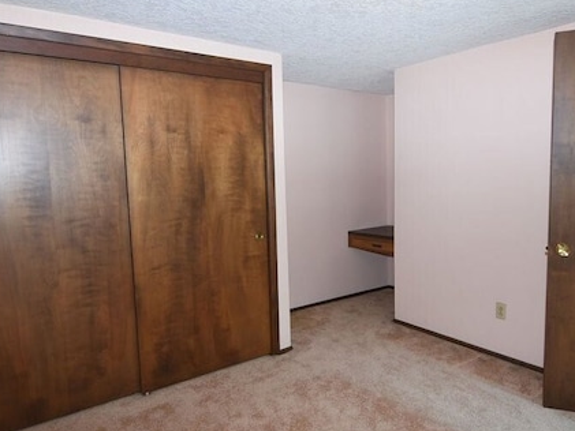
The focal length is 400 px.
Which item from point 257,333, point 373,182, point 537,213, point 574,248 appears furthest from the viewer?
point 373,182

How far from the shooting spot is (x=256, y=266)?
291 centimetres

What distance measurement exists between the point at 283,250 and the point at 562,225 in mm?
1814

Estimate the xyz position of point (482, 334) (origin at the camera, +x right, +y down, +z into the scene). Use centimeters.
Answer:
(147, 90, 286)

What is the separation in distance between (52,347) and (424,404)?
211 centimetres

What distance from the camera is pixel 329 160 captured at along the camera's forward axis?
412 cm

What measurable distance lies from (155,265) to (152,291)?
16 centimetres

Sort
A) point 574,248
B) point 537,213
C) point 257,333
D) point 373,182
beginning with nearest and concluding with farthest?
point 574,248 → point 537,213 → point 257,333 → point 373,182

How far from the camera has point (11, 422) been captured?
2.21m

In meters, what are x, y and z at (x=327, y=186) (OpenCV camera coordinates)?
(0.43, -0.31, 4.13)

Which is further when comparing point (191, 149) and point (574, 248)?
point (191, 149)

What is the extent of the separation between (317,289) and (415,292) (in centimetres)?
113

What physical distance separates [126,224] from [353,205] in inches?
100

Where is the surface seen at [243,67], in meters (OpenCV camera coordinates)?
(-0.29, -1.01, 2.72)

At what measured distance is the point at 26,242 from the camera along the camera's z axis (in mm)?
2178

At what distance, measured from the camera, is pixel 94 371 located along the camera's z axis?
7.86ft

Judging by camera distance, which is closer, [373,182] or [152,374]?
[152,374]

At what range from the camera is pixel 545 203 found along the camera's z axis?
8.02ft

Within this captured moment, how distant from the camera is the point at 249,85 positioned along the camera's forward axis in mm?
2775

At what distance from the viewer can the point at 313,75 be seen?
354 cm

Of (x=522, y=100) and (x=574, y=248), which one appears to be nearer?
(x=574, y=248)

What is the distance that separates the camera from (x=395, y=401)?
2.30 metres

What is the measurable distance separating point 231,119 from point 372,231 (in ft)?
7.15
